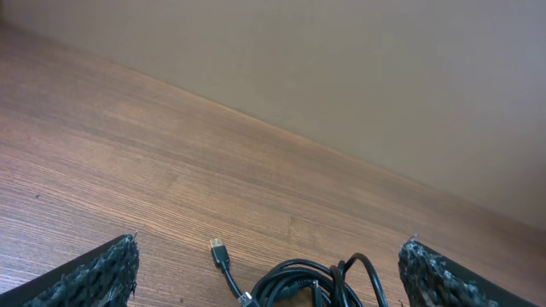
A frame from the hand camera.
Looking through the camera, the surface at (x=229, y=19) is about 0.532 meters away.
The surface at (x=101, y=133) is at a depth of 0.377 meters.
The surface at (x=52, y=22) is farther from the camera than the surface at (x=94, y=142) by 0.193 meters.
